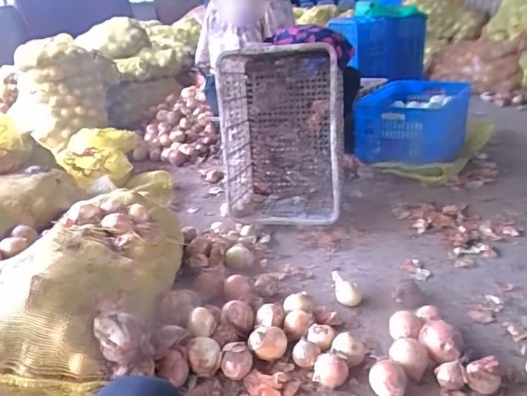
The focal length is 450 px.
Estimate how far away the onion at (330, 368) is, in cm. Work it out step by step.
Edges: (313, 370), (349, 370)
Actual span ≈ 6.8 cm
Apparent span = 349 − 313 = 36 px
Depth = focal length × actual span / apparent span = 450 × 6.8 / 36 = 85.0 cm
